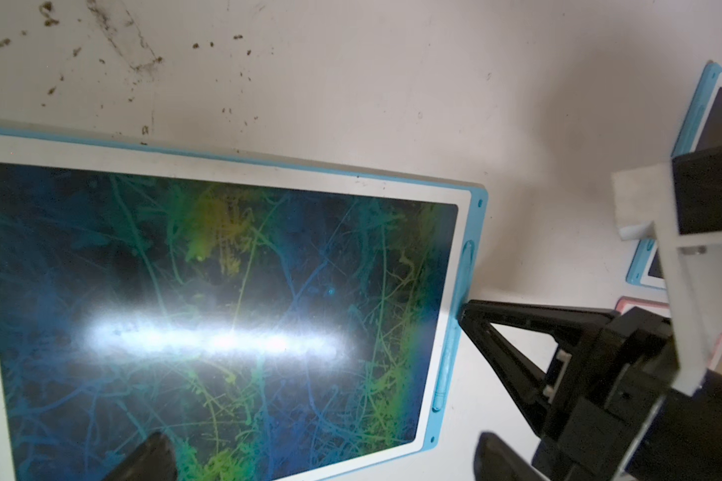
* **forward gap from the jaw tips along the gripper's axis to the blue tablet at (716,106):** 0.266 metres
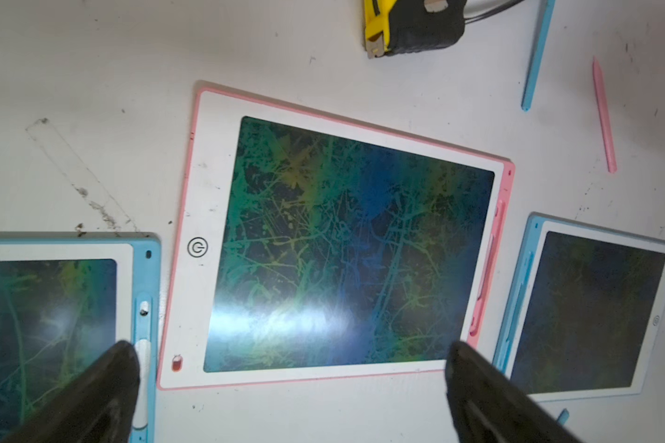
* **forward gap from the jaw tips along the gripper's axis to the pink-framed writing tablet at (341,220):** 0.140 metres
